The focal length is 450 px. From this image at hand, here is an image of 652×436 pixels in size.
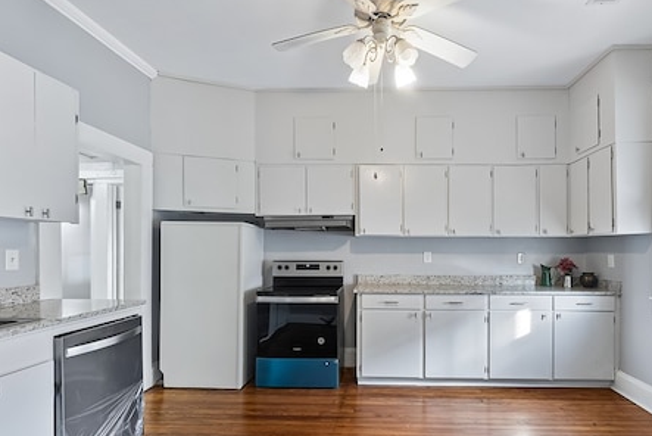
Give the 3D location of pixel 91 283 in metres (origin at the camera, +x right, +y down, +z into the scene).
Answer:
(-2.21, 0.64, 4.55)

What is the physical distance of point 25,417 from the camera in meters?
1.92

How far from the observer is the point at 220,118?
13.8ft

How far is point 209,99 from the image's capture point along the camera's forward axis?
13.7 ft

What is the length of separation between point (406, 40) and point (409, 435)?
2.37 metres

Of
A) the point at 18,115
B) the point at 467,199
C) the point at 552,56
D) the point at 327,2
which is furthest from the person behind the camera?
the point at 467,199

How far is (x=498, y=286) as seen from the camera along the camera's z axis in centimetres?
410

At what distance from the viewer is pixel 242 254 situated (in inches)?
151

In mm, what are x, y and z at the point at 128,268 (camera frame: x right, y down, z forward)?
(-1575, 420, 3822)

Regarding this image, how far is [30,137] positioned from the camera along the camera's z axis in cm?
234

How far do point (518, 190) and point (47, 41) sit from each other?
11.9 ft

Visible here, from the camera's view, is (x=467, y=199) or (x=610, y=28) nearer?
(x=610, y=28)

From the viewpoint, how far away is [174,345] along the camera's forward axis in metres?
3.87

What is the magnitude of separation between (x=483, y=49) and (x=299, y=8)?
53.7 inches

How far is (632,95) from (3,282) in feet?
13.5

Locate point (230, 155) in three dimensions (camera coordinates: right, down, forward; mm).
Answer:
(-838, -554, 4185)

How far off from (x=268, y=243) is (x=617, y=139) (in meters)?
3.17

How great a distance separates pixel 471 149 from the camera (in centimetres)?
404

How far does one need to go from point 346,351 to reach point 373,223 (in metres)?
1.31

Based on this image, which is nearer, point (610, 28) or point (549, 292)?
point (610, 28)

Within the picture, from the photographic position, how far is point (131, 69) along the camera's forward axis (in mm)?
3746

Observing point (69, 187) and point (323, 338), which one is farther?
point (323, 338)

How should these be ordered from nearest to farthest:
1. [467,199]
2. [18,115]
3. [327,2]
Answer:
[18,115]
[327,2]
[467,199]
